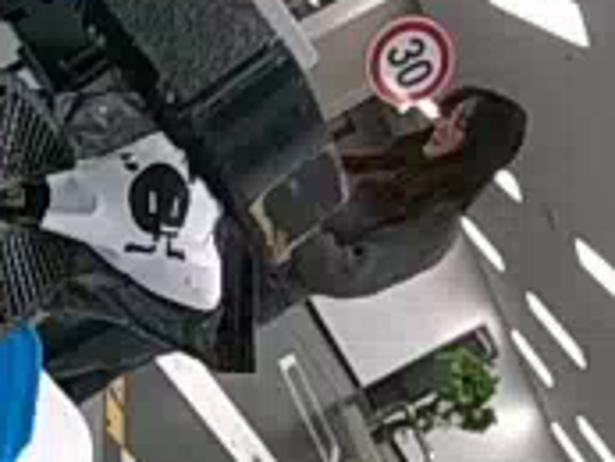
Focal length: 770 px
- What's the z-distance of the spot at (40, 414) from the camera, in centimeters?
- 73 centimeters.
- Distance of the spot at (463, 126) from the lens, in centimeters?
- 192 centimeters.
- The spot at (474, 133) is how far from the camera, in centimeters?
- 190 centimeters.
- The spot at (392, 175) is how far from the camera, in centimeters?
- 191 centimeters.
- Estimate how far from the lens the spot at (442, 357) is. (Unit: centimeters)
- 856 centimeters.
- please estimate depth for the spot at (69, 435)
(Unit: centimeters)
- 77 centimeters.
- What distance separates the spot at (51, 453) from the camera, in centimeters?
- 72 centimeters.
